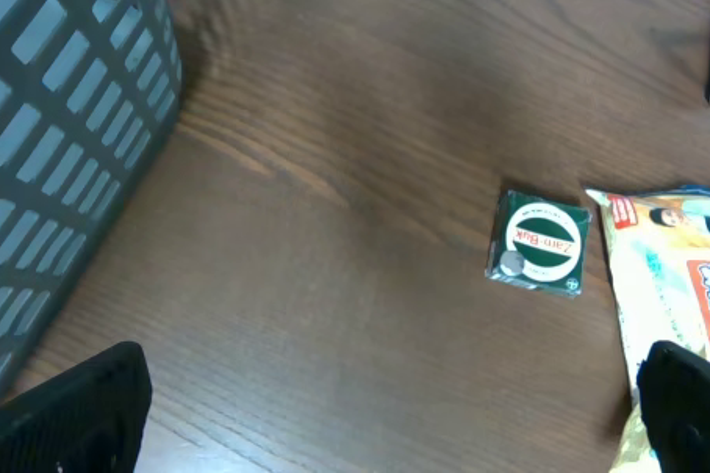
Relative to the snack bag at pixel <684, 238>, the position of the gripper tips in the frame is lower.
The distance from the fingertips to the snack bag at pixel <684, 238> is 31.4cm.
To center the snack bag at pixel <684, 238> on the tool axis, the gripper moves 19.8cm right and 10.5cm down.
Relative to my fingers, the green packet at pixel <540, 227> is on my right.
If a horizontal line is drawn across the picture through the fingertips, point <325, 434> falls below it.
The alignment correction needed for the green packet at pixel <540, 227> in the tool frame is 10.7cm right and 10.8cm down.
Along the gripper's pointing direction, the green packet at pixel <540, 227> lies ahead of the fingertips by 24.0cm.
